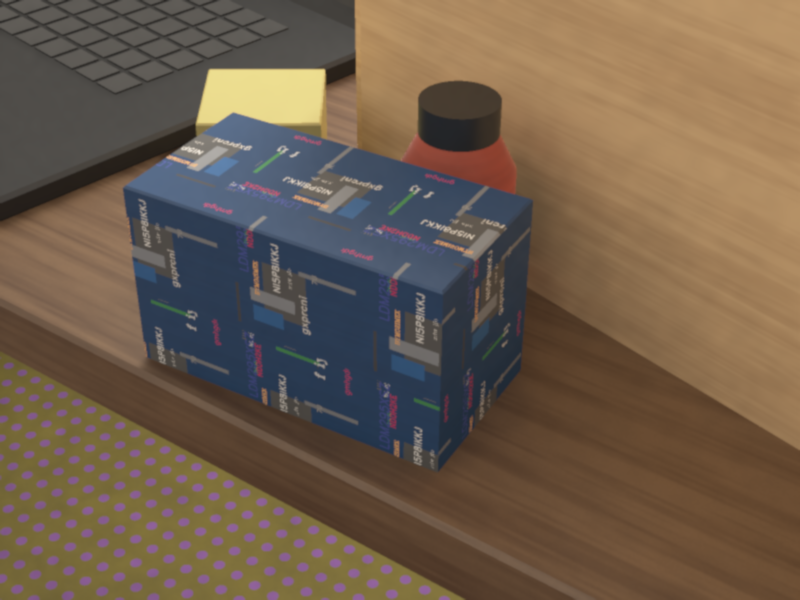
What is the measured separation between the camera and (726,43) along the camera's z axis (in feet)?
1.36

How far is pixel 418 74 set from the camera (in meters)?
0.54

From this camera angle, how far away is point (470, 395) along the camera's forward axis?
45.1cm

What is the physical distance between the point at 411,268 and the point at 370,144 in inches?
7.02

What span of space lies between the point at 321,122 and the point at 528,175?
93 mm

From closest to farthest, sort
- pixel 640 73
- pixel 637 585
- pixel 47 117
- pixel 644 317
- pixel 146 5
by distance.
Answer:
pixel 637 585
pixel 640 73
pixel 644 317
pixel 47 117
pixel 146 5

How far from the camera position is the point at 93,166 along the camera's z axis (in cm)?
59.5

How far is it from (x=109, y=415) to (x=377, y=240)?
1382 mm

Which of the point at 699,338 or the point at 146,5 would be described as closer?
the point at 699,338

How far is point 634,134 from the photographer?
0.46 meters

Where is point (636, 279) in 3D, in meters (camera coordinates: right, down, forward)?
(0.087, -0.008, 0.486)

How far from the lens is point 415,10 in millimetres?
522

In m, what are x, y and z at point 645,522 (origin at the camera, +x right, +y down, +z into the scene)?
(0.080, 0.072, 0.428)

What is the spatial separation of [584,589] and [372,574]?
1141 millimetres

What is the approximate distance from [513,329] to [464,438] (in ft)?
0.14

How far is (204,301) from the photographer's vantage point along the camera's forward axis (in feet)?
1.52

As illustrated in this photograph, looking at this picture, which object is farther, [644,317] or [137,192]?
[644,317]

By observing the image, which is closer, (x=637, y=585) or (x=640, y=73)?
(x=637, y=585)

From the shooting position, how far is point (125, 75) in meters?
0.66

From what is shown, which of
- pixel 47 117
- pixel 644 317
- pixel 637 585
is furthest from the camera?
pixel 47 117

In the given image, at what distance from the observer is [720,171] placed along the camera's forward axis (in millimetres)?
435

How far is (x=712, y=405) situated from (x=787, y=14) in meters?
0.15

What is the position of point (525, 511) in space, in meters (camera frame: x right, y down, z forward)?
(0.041, 0.069, 0.432)
